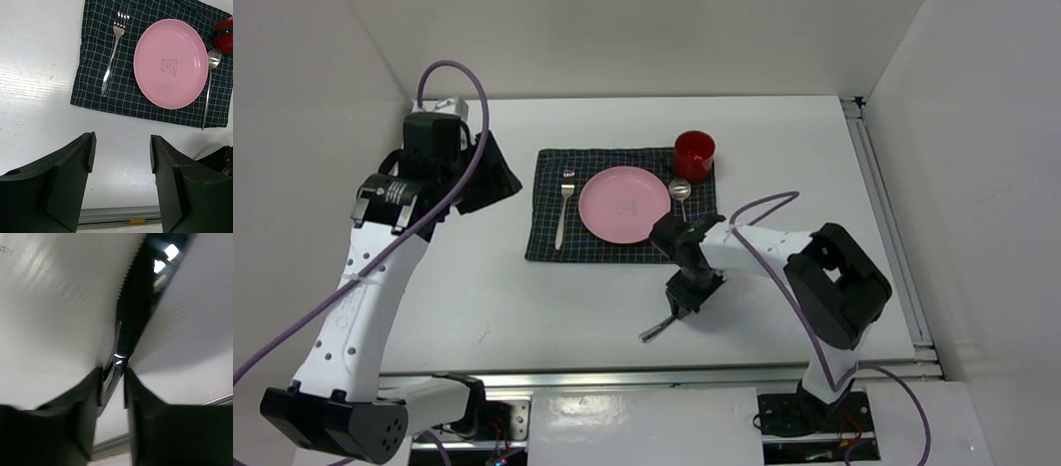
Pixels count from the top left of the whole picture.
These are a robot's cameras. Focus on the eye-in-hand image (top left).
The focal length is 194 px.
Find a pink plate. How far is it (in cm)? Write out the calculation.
Position in the image: (170, 63)
Endpoints: (171, 19), (171, 108)
Size in the image = 108 - 19 = 89 px
Physical size ≈ 19.9 cm
Distance from the camera = focal length × physical size / size in the image = 194 × 19.9 / 89 = 43.4 cm
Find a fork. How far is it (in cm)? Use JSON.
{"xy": [114, 51], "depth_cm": 40.2}
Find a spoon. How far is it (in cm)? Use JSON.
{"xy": [210, 81], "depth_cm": 49.6}
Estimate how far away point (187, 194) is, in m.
0.061
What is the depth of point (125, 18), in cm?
40.6
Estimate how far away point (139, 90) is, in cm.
43.0
